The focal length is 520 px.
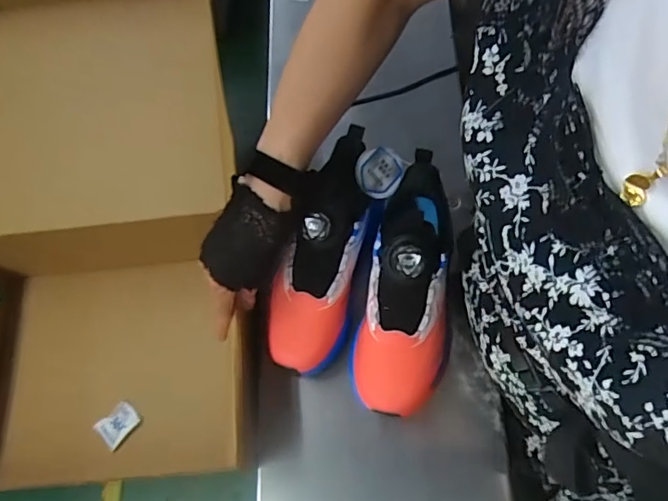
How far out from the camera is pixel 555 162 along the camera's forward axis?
0.799 feet

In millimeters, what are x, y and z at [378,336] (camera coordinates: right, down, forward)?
(40, 77, 471)

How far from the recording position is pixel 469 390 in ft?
1.832

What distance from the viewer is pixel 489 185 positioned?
0.281 meters

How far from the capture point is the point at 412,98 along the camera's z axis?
49.1 centimetres

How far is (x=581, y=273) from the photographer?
24.2cm

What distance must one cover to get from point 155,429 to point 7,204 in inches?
12.69

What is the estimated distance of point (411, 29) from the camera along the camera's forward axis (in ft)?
1.350

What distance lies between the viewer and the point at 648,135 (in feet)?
0.642

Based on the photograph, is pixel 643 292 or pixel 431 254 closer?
pixel 643 292

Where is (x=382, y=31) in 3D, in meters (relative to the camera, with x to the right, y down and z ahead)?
(0.036, -0.164, 0.391)

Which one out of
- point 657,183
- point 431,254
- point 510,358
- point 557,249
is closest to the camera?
point 657,183

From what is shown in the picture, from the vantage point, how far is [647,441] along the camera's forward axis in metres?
0.230

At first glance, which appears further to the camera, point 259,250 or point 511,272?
point 259,250

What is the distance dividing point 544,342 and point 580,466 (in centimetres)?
16.4

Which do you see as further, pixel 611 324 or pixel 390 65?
pixel 390 65

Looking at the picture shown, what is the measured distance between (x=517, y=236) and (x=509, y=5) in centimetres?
11.4

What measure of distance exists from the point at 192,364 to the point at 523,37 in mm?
467

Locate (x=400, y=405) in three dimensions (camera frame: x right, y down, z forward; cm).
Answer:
(5.9, 13.9, 46.7)

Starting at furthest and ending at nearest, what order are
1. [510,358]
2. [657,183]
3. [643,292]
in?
[510,358]
[643,292]
[657,183]

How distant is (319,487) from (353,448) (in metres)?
0.049

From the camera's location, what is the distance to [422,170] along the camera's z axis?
1.601ft

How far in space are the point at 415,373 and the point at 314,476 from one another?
14.8 centimetres
